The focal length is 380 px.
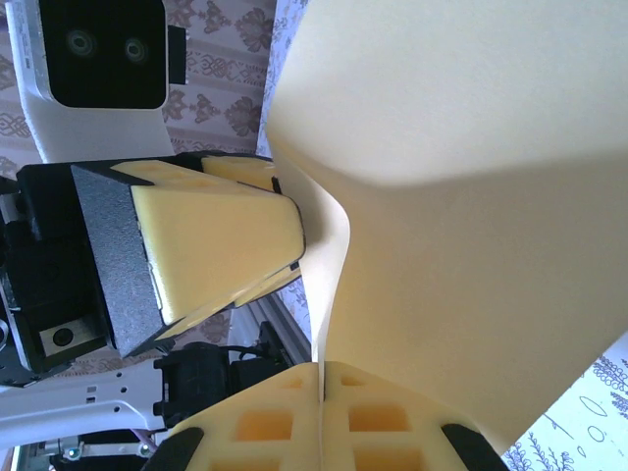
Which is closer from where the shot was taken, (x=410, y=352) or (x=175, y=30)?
(x=410, y=352)

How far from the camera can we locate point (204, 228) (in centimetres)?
9.1

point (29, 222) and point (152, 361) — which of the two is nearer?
point (29, 222)

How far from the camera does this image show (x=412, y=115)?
116 mm

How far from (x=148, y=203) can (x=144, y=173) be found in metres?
0.02

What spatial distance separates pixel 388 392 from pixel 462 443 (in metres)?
0.02

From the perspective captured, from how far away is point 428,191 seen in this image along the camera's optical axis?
0.12 meters

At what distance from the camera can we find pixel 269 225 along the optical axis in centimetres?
9.5

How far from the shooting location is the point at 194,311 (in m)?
0.09

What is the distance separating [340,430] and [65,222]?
11.0cm

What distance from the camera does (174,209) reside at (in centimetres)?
8.9

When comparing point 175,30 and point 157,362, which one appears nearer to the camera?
point 175,30

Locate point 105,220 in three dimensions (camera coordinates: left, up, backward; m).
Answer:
(0.056, 0.004, -0.101)

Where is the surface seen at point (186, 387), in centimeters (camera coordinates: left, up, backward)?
(13.8, -16.2, -40.5)

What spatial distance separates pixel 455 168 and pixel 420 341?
5.5cm

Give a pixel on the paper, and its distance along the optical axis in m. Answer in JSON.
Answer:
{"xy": [461, 196], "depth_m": 0.113}

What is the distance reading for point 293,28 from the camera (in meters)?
0.52

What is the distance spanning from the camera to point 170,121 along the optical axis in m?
0.63
